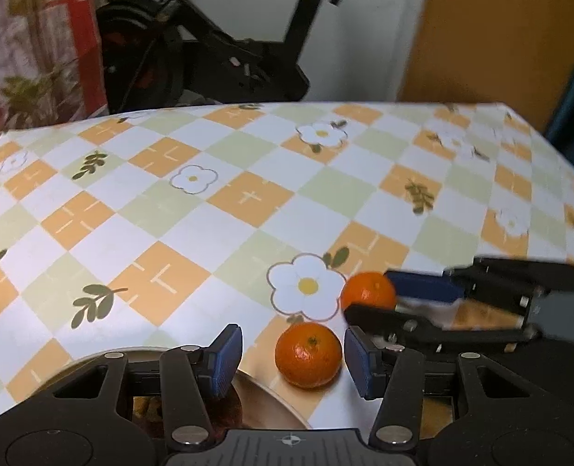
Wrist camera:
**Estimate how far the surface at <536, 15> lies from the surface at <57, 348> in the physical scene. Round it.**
75 cm

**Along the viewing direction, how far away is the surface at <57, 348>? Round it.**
18 cm

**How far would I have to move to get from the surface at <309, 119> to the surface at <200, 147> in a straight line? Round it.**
13 cm

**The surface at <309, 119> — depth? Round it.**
39 cm

